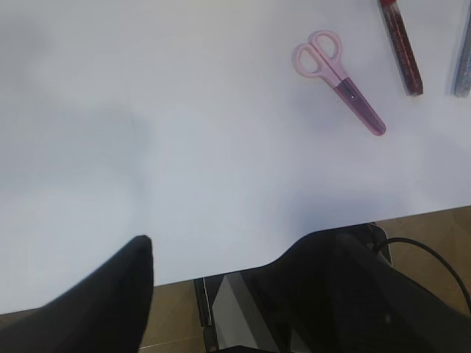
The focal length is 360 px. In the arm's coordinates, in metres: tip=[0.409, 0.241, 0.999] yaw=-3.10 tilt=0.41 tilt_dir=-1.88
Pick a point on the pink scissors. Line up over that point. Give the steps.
Pink scissors: pixel (331, 70)
Spot straight below the gripper: (203, 201)
Offset right in the picture ~ 0.130 m
Offset up in the picture ~ 0.134 m
Picture right, in the arm's axes = (cos(yaw), sin(yaw)) = (cos(-3.10), sin(-3.10)) = (-0.999, -0.042)
Picture up, in the arm's axes = (-sin(yaw), cos(yaw)) = (0.042, -0.999)
Move = offset right * picture right + offset up * picture up = 0.130 * (-0.999, -0.042) + 0.134 * (0.042, -0.999) = (-0.124, -0.139) m
Goal = tip + move = (0.409, 0.241) + (-0.124, -0.139) = (0.285, 0.102) m
Length of the move = sqrt((-0.124)**2 + (-0.139)**2) = 0.186 m
Lined up before moving (within 0.02 m)? 0.186 >= 0.02, so no
